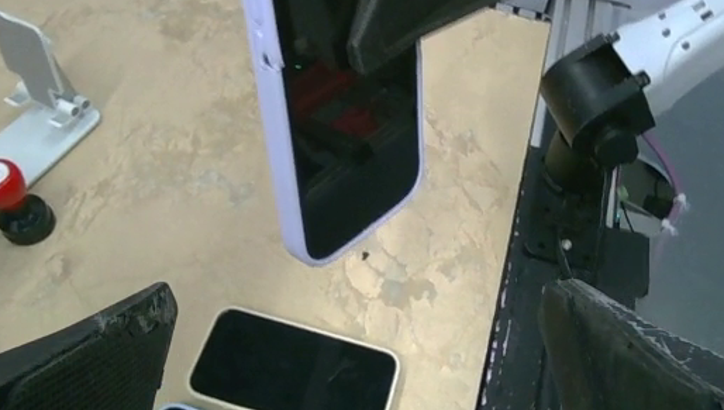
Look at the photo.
Is the point at (300,326) nearer to the point the photo was taken from than the point at (588,19)? (Y/N)
Y
Is the point at (589,324) nearer to the point the photo was taken from than the point at (220,348)? (Y/N)
Y
Is the point at (288,326) nearer to the point the photo was taken from than the point at (635,0)? (Y/N)
Y
